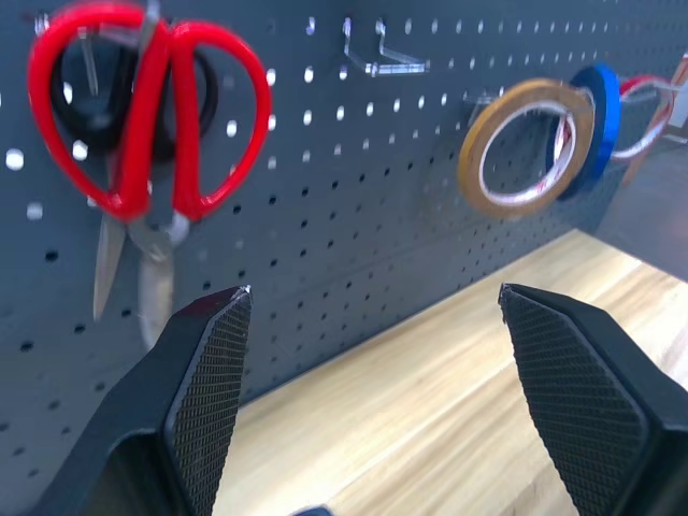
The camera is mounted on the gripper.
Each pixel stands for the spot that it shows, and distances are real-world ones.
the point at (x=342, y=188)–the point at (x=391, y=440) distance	20.1 centimeters
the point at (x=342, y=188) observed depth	29.0 centimeters
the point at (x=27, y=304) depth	20.0 centimeters
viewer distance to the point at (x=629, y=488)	6.3 centimeters
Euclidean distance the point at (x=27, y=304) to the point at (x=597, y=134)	39.9 centimeters
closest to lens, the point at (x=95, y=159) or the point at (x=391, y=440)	the point at (x=95, y=159)
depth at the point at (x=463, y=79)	30.5 centimeters
